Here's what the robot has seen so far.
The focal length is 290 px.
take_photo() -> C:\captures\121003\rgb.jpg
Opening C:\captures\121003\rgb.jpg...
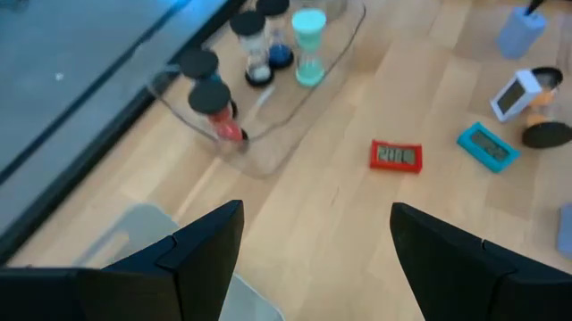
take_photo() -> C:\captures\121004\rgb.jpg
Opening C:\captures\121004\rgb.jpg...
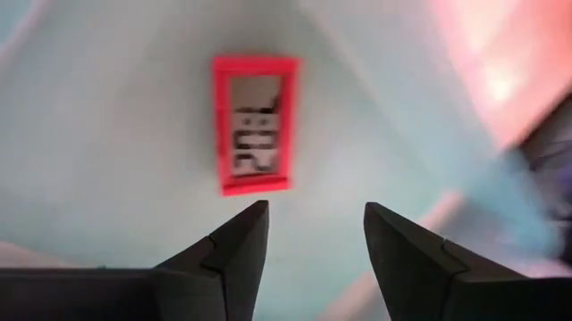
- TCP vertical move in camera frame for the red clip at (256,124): up
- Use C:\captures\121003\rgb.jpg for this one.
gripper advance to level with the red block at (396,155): 251 mm
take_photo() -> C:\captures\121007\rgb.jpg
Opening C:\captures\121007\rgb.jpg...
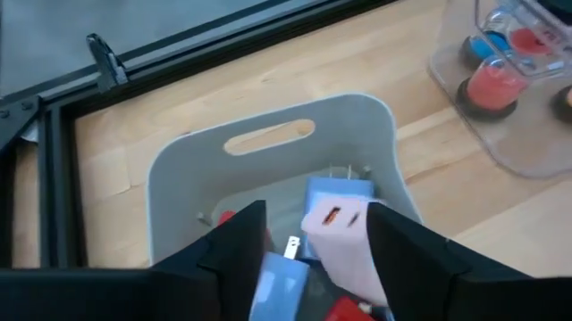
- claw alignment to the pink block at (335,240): right by 13 mm / down by 30 mm
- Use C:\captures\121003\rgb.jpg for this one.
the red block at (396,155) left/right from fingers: right by 125 mm
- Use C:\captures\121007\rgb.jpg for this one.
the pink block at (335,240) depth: 145 mm
